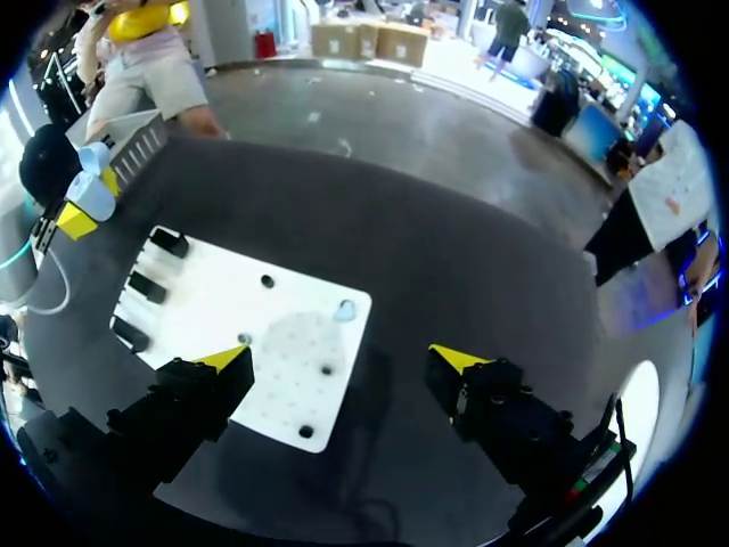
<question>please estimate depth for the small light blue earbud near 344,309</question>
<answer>About 216 millimetres</answer>
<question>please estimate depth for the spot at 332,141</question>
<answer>About 1408 millimetres</answer>
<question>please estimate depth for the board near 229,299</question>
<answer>About 217 millimetres</answer>
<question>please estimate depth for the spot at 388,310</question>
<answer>About 225 millimetres</answer>
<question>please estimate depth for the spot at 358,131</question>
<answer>About 1461 millimetres</answer>
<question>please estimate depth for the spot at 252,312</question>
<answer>About 213 millimetres</answer>
